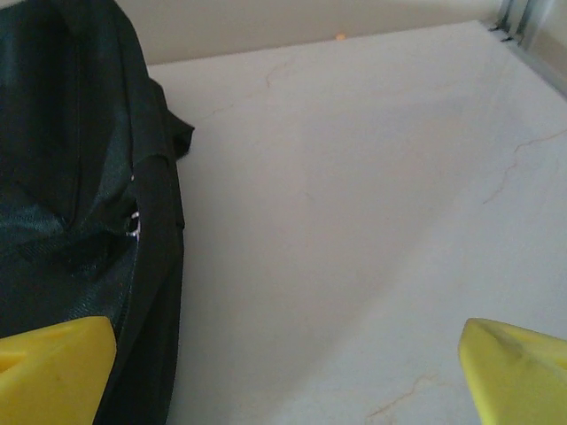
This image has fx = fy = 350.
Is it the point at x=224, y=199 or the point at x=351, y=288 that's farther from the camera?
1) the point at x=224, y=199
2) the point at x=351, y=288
1) the point at x=224, y=199

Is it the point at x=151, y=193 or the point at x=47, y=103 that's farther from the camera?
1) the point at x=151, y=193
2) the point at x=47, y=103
2) the point at x=47, y=103

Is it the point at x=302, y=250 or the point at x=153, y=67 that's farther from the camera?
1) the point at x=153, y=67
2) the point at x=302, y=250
1) the point at x=153, y=67

